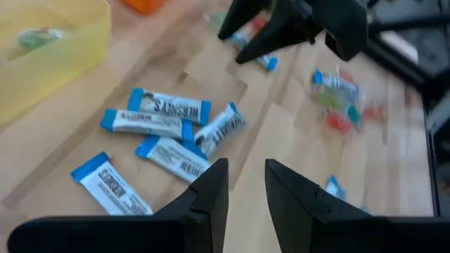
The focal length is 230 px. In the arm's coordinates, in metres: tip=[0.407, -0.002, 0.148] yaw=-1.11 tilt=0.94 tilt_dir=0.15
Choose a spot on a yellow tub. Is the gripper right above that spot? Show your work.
Yellow tub: at (38, 70)
Spot straight below the gripper: (182, 216)
Offset right in the image ~ -0.146 m
Offset up in the image ~ 0.104 m
Image right, in the arm's axes = (cos(yaw), sin(yaw)) = (cos(-1.11), sin(-1.11)) = (0.445, -0.896)
Image up, in the arm's axes = (-sin(yaw), cos(yaw)) = (0.896, 0.445)
Move = offset right * image right + offset up * image up = -0.146 * (0.445, -0.896) + 0.104 * (0.896, 0.445) = (0.028, 0.177) m
Target = tip + move = (0.407, -0.002) + (0.028, 0.177) = (0.435, 0.175) m
Length of the move = sqrt(0.028**2 + 0.177**2) = 0.179 m
Lined up (within 0.02 m)? 0.179 >= 0.02, so no
